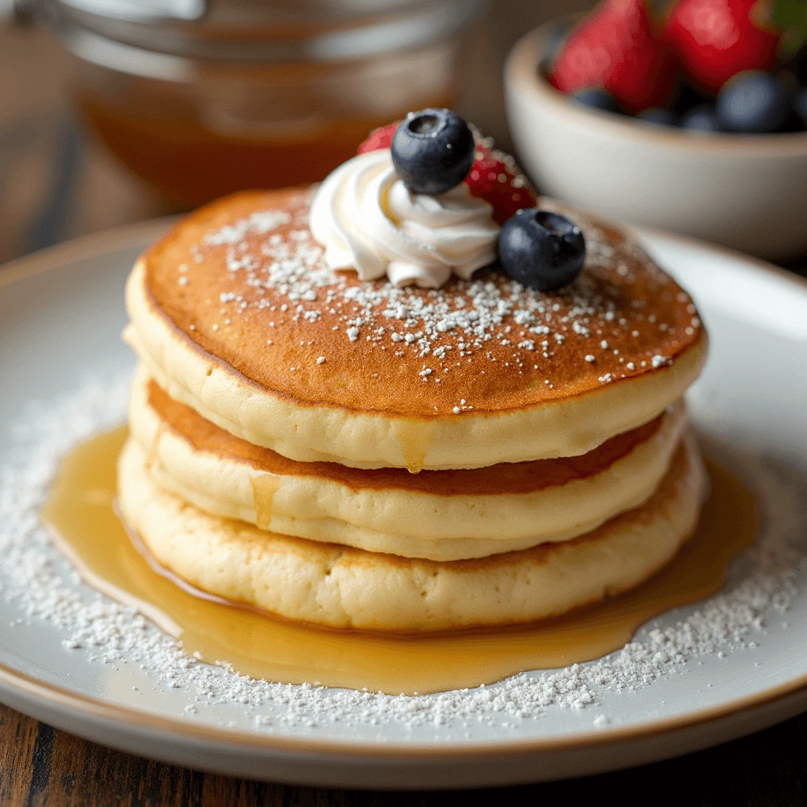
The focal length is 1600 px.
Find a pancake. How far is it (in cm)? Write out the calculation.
Position in the image: (397, 577)
Endpoints: (151, 552), (667, 561)
Apparent span = sqrt((667 - 151)^2 + (561 - 552)^2) = 516 px
Actual span: about 8.8 cm
Distance = focal length * actual span / apparent span = 1600 * 8.8 / 516 = 27.3 cm
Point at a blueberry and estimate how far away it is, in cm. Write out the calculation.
Position in the image: (541, 249)
Endpoints: (501, 231), (582, 268)
Apparent span = sqrt((582 - 501)^2 + (268 - 231)^2) = 89 px
Actual span: about 1.5 cm
Distance = focal length * actual span / apparent span = 1600 * 1.5 / 89 = 27.0 cm
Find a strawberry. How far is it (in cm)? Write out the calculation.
Position in the image: (481, 175)
Endpoints: (373, 132), (534, 198)
Apparent span = sqrt((534 - 373)^2 + (198 - 132)^2) = 174 px
Actual span: about 3.2 cm
Distance = focal length * actual span / apparent span = 1600 * 3.2 / 174 = 29.4 cm
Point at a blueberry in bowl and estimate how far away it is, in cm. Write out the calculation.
Position in the image: (753, 103)
Endpoints: (715, 107), (788, 99)
Apparent span = sqrt((788 - 715)^2 + (107 - 99)^2) = 73 px
Actual span: about 1.8 cm
Distance = focal length * actual span / apparent span = 1600 * 1.8 / 73 = 39.5 cm
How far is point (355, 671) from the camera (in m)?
0.257
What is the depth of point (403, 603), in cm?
26.5
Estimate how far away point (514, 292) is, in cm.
27.8
